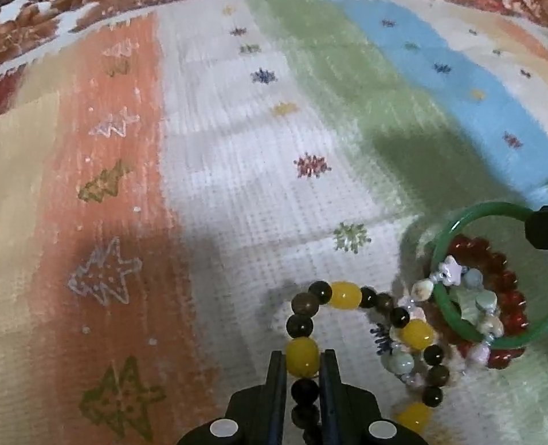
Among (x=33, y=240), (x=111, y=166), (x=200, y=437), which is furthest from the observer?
(x=111, y=166)

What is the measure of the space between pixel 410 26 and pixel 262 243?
38.6cm

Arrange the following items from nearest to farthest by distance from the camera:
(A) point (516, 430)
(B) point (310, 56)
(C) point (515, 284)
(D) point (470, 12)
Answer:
(A) point (516, 430), (C) point (515, 284), (B) point (310, 56), (D) point (470, 12)

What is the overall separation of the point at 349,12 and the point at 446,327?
16.07 inches

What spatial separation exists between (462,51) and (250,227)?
36.5cm

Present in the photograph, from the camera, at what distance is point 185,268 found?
0.176 meters

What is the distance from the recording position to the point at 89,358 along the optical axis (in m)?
0.145

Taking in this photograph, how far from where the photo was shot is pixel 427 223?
19.6cm

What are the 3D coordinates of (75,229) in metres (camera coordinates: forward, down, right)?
(0.191, 0.000, -0.121)

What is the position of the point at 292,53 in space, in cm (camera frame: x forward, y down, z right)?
(31.5, -16.6, 1.5)

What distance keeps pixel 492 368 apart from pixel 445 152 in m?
0.159

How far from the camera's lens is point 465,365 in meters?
0.143

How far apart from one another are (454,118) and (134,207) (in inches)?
10.08

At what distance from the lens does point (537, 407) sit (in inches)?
4.98

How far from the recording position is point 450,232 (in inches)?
6.84

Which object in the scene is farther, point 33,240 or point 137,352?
point 33,240

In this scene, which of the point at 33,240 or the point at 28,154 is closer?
the point at 33,240

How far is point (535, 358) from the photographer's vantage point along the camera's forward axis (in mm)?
143

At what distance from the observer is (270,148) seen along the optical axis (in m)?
0.230

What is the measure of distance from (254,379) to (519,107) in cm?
35.7

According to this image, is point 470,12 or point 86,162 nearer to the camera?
point 86,162

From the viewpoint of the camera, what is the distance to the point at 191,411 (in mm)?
133

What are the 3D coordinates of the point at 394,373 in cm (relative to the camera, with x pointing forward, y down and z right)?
(14.3, 6.8, 5.5)
